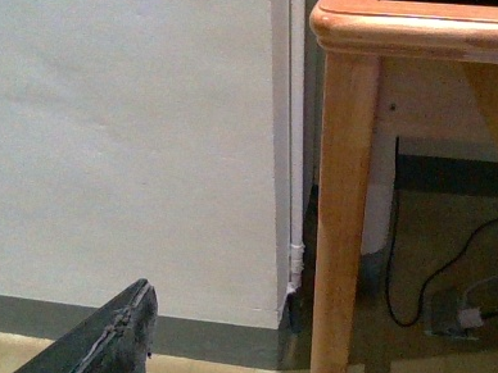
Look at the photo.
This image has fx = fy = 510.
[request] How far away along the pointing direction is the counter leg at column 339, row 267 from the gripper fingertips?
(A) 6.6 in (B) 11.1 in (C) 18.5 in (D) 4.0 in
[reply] (B)
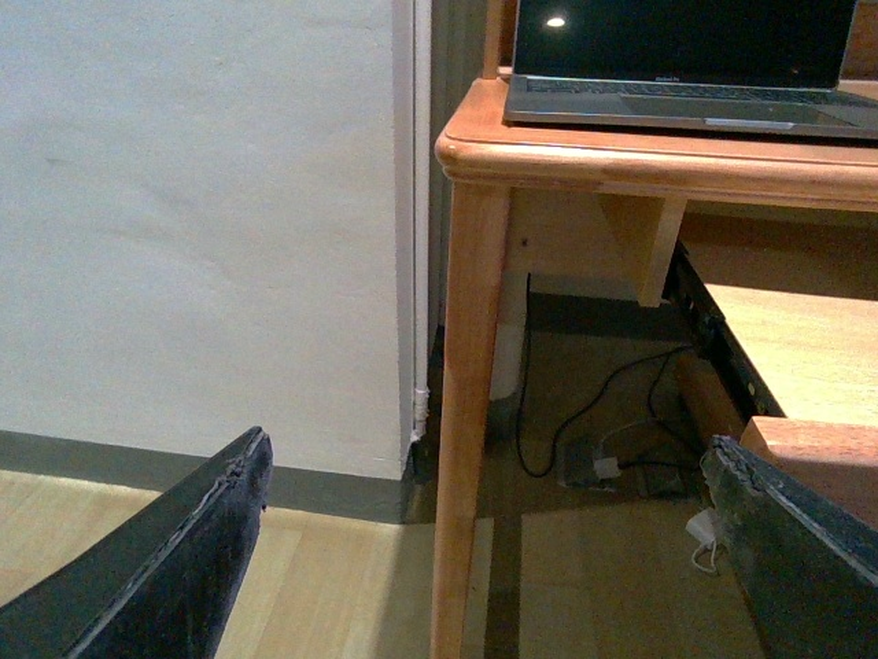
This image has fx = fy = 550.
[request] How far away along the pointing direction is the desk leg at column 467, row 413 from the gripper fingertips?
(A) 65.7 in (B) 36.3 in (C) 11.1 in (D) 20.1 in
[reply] (C)
